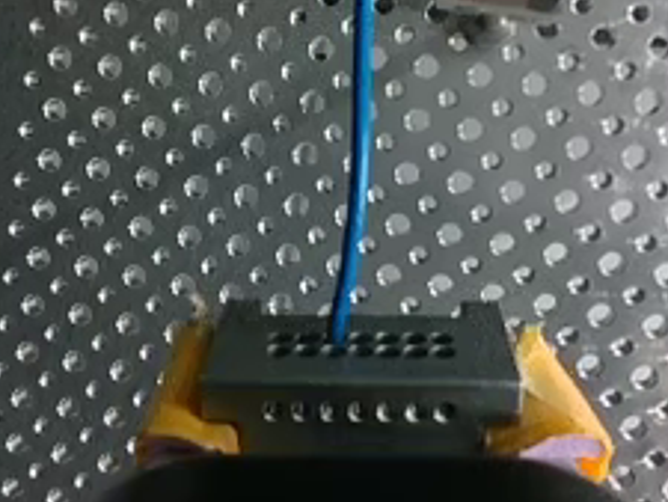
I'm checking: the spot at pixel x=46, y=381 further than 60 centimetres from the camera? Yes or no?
No.
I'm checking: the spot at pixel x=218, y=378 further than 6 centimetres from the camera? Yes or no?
Yes.
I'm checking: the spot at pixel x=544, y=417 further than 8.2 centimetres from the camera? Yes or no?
Yes.
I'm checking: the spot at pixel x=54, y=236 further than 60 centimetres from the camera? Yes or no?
No.
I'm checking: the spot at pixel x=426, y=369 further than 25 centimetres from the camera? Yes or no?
No.
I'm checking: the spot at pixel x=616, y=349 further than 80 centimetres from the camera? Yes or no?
No.
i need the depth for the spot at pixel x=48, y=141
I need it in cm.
~35.3 centimetres.
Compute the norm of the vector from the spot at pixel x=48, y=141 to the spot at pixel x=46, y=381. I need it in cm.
~9.9 centimetres.
